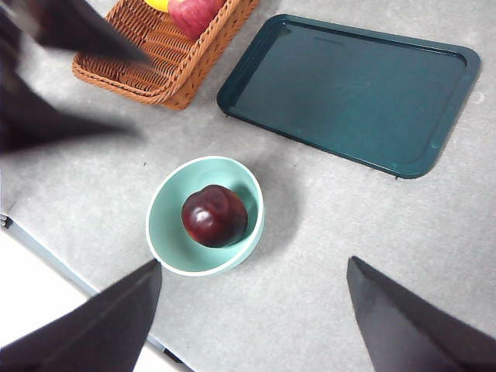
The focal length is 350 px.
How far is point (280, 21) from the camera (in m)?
0.473
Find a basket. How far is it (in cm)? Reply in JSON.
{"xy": [163, 61], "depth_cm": 50.7}
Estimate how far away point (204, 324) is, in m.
0.343
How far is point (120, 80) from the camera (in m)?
0.520
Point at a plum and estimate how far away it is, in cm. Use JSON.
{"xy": [215, 216], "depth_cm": 30.6}
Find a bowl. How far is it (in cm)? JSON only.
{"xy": [167, 232], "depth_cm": 33.9}
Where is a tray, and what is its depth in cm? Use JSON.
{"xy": [348, 93], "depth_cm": 39.7}
